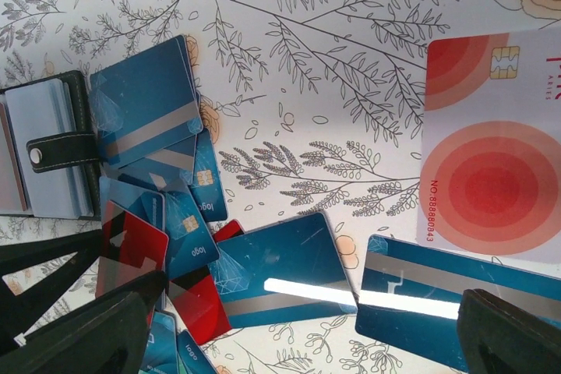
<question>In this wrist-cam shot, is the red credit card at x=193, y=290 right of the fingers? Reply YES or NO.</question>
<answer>NO</answer>
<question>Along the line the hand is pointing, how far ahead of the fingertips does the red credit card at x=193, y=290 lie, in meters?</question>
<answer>about 0.092 m</answer>
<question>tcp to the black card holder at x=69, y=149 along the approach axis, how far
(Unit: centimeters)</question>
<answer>about 12.6 cm</answer>
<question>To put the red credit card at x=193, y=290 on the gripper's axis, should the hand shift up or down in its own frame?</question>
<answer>down</answer>
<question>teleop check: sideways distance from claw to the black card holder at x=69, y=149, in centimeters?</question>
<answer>15.2 cm to the left</answer>
